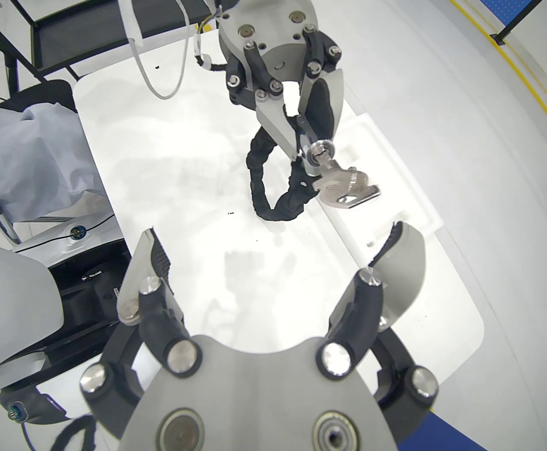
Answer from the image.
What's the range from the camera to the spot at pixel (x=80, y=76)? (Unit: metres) Somewhere near 1.020 metres.
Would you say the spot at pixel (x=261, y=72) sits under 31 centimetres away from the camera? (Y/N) Y
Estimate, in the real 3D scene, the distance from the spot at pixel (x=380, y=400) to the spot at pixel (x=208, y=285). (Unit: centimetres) About 37.2 centimetres, straight-line.
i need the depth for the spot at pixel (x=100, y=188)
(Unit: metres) Close to 0.485 metres.
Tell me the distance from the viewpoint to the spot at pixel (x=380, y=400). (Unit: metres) Roughly 0.064 metres.
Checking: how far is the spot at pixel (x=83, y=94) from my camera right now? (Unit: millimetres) Somewhere near 449 millimetres.
